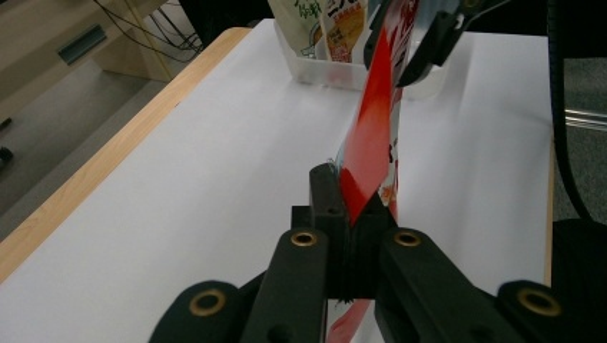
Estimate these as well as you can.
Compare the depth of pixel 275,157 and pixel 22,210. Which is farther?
pixel 22,210
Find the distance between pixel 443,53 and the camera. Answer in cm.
15.8
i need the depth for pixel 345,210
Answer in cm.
8.9
